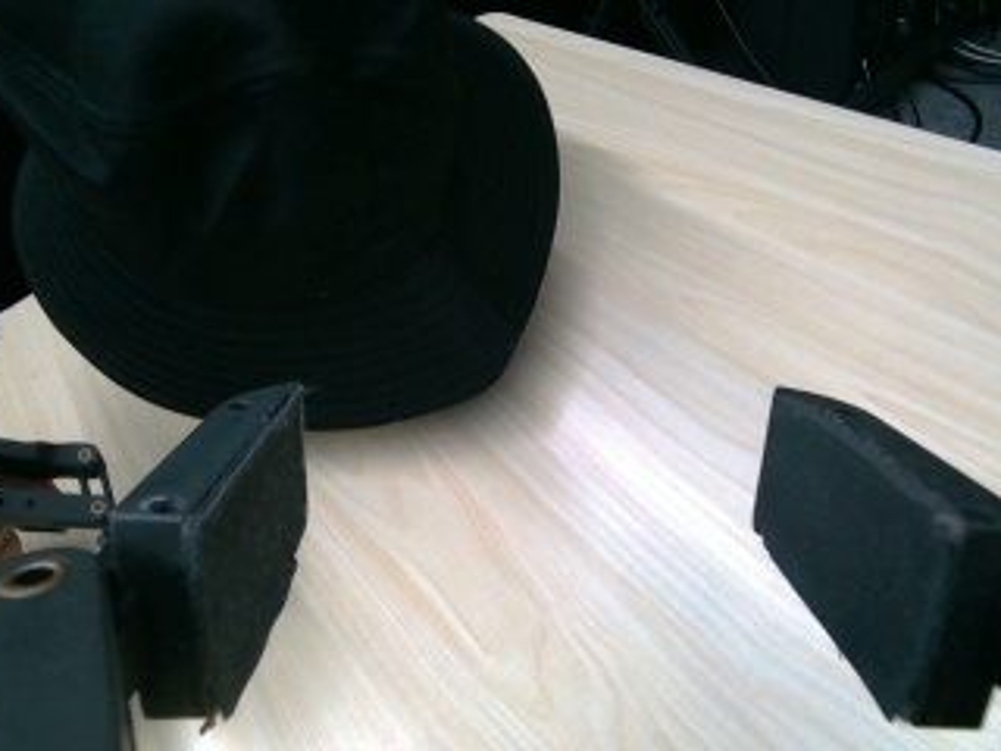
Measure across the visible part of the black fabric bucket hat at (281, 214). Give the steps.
True size ~ 26.7 cm
Endpoints: (14, 214), (555, 214)
Apparent size = 555 - 14 = 541 px
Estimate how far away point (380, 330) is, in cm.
27.9
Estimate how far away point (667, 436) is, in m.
0.30
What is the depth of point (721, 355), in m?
0.31
